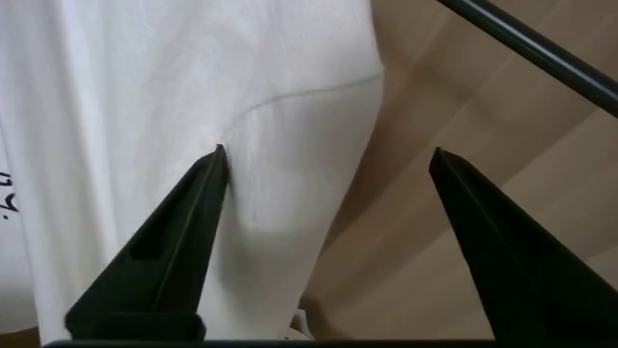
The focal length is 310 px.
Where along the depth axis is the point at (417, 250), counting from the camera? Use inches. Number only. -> 29.9
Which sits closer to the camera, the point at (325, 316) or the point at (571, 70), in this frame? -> point at (571, 70)
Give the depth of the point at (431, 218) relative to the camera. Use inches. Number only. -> 27.4
